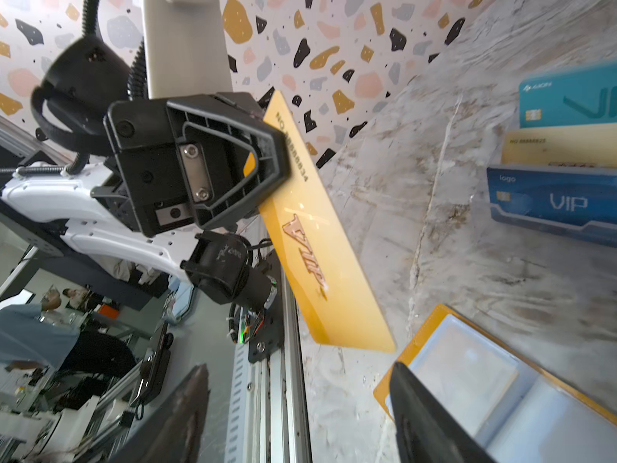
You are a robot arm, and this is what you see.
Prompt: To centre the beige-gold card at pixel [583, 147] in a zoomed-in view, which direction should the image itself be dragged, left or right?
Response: left

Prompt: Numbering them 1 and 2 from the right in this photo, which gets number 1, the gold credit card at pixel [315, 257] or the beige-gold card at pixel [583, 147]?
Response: the beige-gold card

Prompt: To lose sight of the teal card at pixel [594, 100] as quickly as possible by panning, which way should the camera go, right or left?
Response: left

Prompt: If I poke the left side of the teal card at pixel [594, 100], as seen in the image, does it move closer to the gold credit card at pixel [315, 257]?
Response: no

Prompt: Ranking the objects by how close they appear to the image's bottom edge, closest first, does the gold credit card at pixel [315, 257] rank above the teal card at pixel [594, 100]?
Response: yes

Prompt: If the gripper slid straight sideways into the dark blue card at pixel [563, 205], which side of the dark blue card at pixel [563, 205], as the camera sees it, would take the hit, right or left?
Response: left

